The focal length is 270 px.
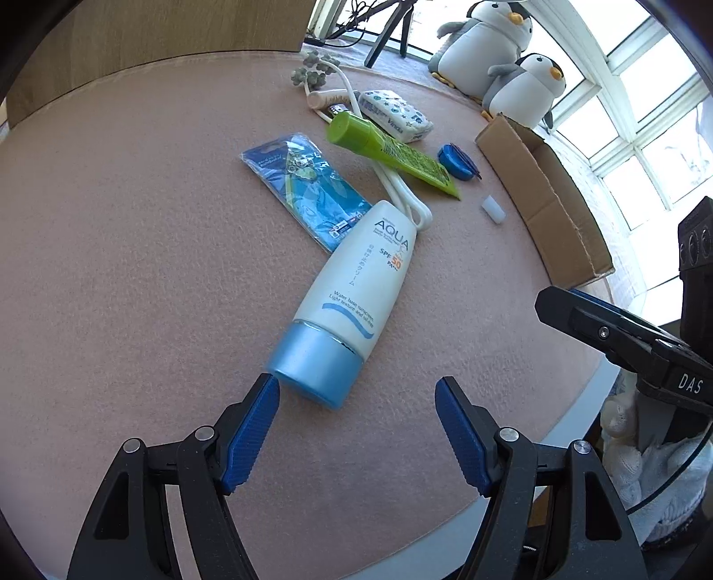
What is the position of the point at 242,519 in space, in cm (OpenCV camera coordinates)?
(-6.4, 11.9, 10.8)

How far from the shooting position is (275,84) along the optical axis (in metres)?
0.229

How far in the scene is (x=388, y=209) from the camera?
187 mm

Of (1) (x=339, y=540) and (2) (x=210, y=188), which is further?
(2) (x=210, y=188)

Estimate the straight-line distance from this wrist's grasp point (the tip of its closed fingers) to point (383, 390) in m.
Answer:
0.041

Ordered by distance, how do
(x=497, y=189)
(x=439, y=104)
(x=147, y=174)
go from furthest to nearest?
(x=439, y=104) > (x=497, y=189) > (x=147, y=174)

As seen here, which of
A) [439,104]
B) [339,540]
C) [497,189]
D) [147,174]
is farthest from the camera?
[439,104]

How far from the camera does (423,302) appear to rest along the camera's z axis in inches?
7.75

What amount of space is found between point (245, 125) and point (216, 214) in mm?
107

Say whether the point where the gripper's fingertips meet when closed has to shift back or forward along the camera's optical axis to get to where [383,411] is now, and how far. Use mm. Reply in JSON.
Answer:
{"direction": "forward", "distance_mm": 29}

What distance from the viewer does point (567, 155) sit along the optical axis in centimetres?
71.0

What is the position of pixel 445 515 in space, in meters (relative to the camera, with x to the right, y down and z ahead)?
(0.063, 0.152, 0.147)

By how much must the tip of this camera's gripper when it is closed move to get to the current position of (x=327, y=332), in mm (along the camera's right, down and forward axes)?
(-15, -21, 4)

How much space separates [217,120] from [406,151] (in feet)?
0.582

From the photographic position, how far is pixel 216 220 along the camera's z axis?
159mm

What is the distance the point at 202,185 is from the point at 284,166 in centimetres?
6.4

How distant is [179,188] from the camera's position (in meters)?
0.155

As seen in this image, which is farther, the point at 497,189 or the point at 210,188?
the point at 497,189

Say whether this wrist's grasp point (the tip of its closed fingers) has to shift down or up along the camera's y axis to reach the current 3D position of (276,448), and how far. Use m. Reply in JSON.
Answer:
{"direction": "down", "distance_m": 0.044}

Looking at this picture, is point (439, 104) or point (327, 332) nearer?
point (327, 332)

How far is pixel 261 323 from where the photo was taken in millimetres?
150

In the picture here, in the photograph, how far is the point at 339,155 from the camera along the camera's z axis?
21.8 cm

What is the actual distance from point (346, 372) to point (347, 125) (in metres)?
0.158

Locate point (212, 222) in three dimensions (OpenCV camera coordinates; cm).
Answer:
(-9.6, -5.4, 15.8)

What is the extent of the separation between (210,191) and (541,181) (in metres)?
0.350

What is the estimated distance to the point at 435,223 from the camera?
23.1 cm

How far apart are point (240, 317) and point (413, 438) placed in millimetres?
130
